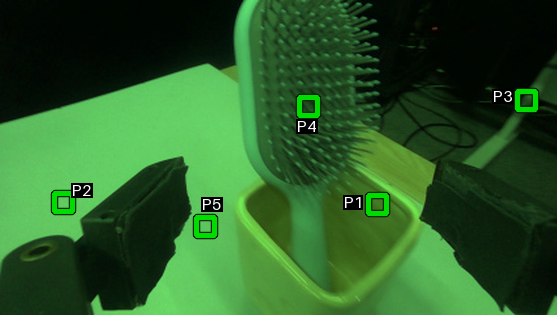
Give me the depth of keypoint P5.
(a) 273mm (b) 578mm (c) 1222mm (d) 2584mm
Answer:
(a)
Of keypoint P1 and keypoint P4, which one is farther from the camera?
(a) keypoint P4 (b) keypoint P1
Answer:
(b)
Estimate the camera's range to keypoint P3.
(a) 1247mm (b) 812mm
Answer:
(a)
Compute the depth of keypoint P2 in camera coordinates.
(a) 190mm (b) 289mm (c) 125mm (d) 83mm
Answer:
(b)
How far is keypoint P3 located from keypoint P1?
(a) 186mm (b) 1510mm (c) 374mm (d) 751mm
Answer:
(b)
